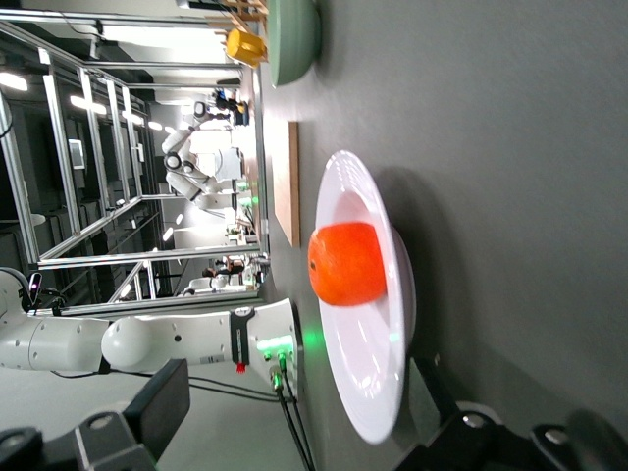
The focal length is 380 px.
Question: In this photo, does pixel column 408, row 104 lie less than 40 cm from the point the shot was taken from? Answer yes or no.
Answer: Yes

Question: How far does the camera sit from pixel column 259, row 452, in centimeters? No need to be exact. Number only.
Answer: 76

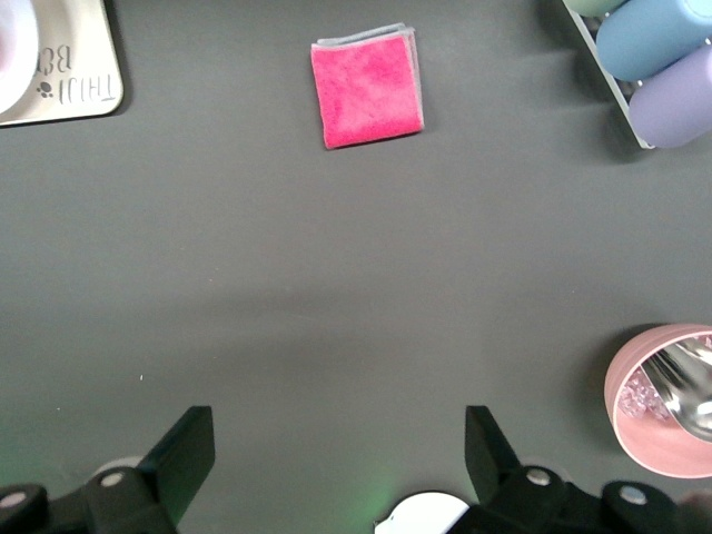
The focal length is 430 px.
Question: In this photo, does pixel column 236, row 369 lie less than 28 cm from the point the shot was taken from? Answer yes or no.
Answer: No

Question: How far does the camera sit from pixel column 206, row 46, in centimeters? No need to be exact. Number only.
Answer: 52

